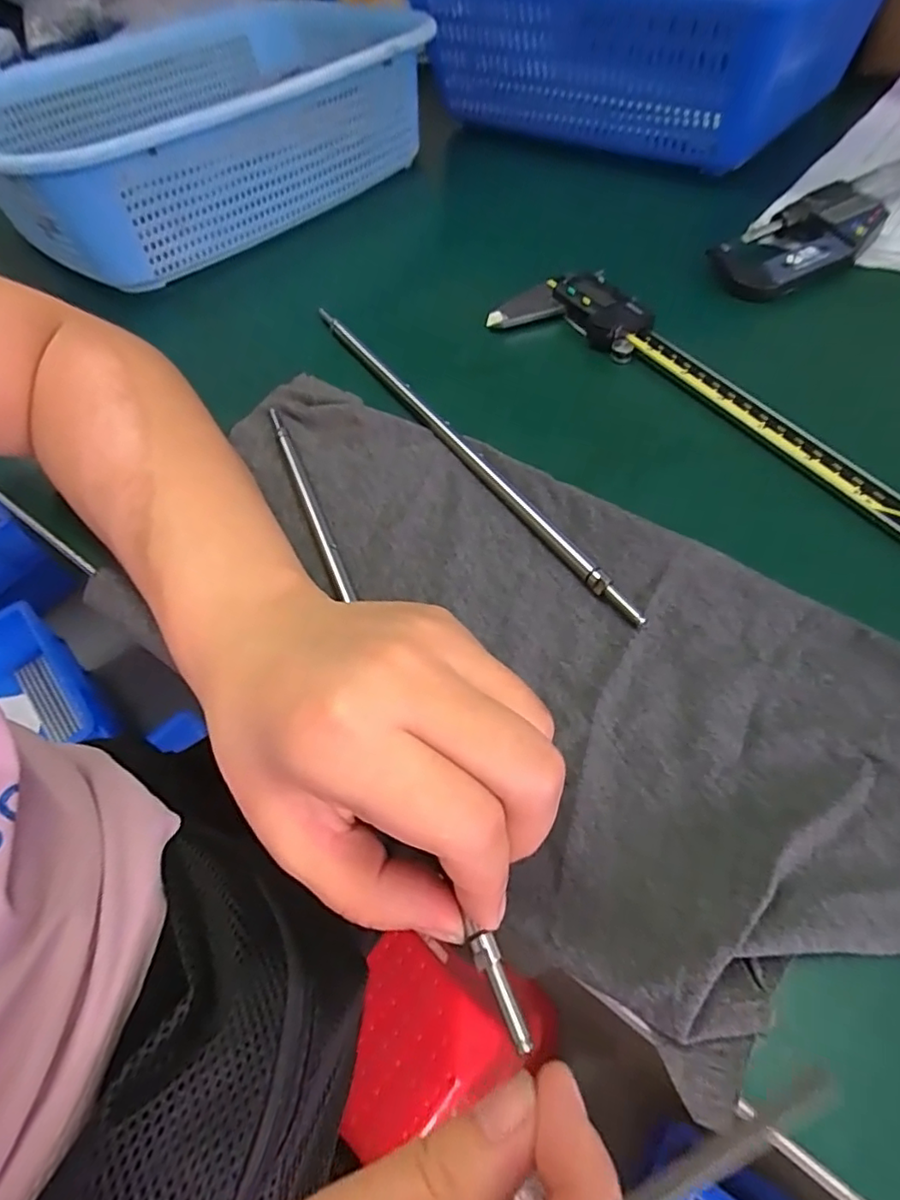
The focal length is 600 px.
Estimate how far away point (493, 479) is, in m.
0.283
